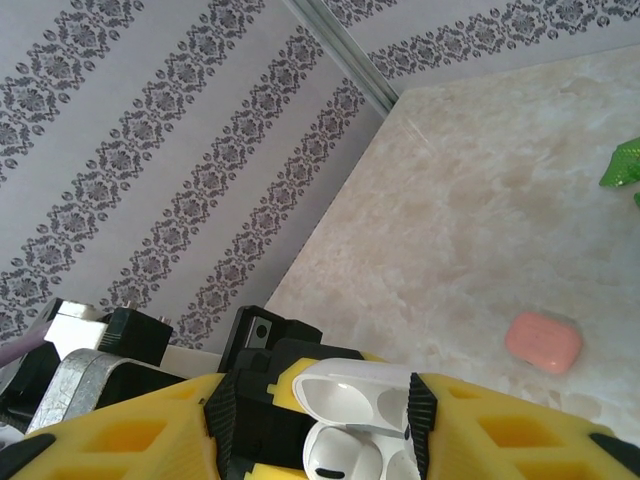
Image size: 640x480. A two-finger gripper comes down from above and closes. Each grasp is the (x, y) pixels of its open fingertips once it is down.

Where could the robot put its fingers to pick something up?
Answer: [[526, 376], [561, 314]]

